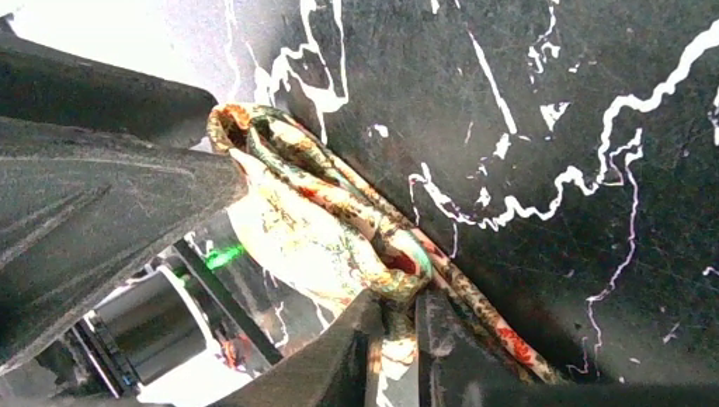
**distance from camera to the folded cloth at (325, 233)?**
about 15.5 centimeters

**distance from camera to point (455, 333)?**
about 10.8 centimeters

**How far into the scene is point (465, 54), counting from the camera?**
about 10.8 centimeters

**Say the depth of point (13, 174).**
about 14.2 centimeters

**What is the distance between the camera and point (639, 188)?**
about 9.0 centimeters

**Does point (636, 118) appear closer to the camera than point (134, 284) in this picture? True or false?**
true

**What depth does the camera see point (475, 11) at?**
about 10.2 centimeters

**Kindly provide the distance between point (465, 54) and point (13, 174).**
about 10.3 centimeters

